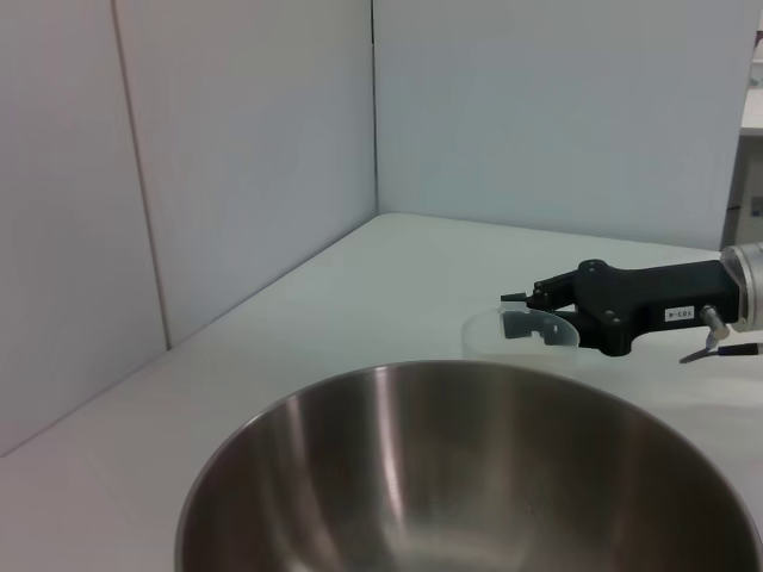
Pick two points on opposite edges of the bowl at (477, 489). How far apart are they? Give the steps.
Actual size ≈ 21.4 cm
Edges: (205, 466), (712, 466)
Size in pixels = 712 - 205 = 507 px
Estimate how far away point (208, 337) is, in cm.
62.1
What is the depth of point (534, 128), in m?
0.802
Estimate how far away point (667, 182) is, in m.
0.768
